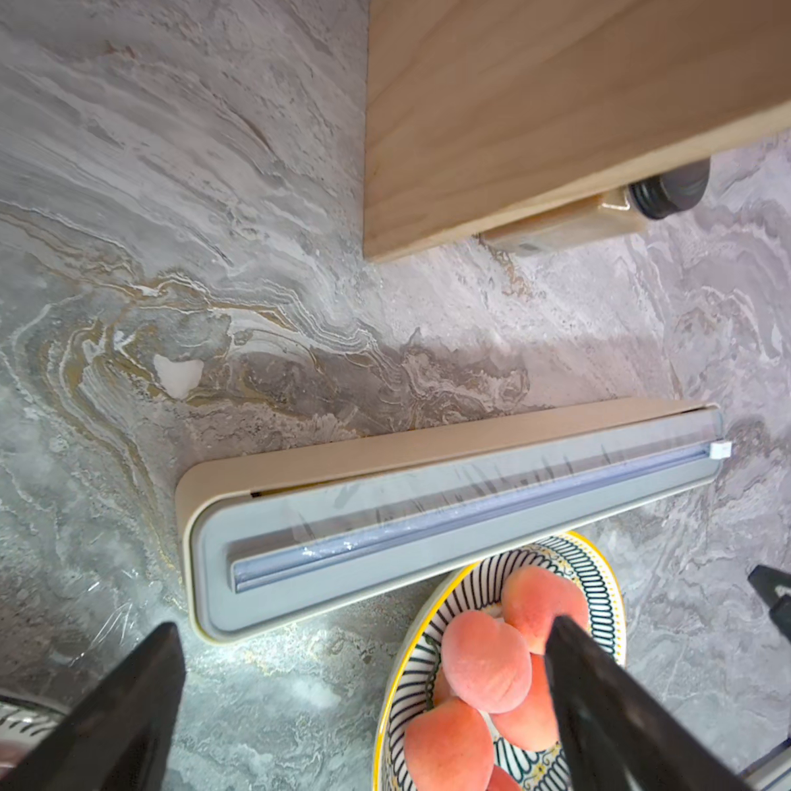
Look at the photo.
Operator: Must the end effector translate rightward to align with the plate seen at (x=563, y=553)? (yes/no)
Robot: yes
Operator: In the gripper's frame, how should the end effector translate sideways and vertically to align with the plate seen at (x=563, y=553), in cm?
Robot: Move the gripper 13.3 cm to the right and 14.1 cm down.
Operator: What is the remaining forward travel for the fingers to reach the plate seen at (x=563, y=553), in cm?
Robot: Close to 15.9 cm.
